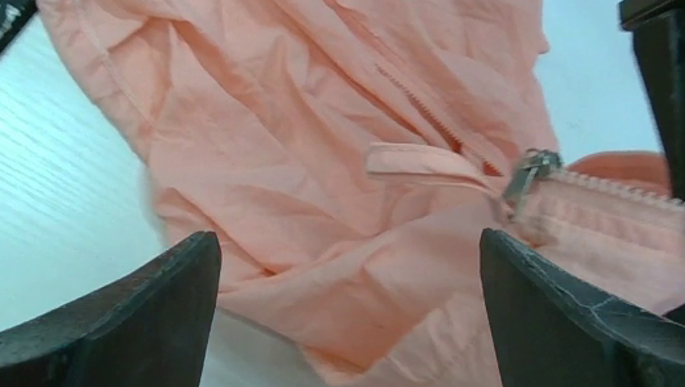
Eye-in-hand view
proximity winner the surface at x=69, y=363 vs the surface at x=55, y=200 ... the surface at x=69, y=363
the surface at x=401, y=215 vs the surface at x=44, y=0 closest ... the surface at x=44, y=0
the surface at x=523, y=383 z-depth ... 11.4 centimetres
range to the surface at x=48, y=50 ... 29.6 centimetres
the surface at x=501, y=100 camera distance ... 42.3 centimetres
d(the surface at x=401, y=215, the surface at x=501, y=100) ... 12.2 centimetres
